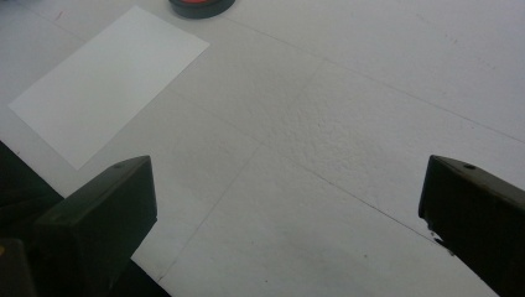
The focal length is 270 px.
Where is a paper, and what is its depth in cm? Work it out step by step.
Location: (77, 107)
Opposite edges: (44, 137), (163, 23)
Size in pixels = √((163 - 44)² + (137 - 23)²) = 165 px
Real size ≈ 14.3 cm
Distance from the camera = focal length × real size / size in pixels = 270 × 14.3 / 165 = 23.4 cm
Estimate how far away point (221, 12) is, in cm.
25.6
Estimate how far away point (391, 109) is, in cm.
19.4
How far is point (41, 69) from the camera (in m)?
0.242
